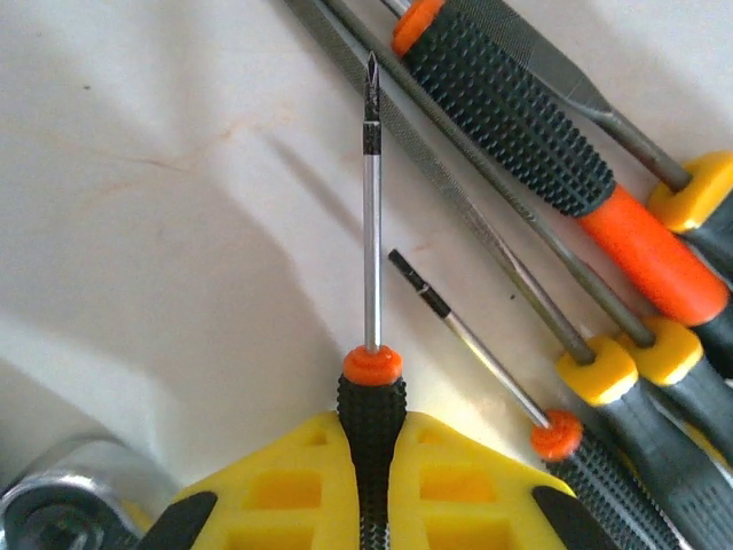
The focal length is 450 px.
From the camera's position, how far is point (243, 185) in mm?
83

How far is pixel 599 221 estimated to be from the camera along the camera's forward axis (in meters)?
0.081

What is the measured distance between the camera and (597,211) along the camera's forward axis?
81 mm

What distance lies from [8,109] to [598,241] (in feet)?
0.353

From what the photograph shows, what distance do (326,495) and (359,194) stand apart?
51 millimetres

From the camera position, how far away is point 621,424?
0.086 m

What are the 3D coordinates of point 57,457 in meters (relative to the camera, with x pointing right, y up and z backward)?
(-0.062, -0.037, -0.090)

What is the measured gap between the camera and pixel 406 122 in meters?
0.081

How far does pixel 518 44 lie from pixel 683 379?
69 millimetres

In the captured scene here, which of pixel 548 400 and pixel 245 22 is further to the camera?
pixel 548 400

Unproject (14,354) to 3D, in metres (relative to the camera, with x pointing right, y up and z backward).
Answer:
(-0.069, -0.016, -0.087)

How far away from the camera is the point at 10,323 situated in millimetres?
86

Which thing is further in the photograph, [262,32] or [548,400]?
[548,400]

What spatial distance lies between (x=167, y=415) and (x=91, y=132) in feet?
0.185

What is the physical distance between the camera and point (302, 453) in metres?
0.075

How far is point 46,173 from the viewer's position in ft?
0.262
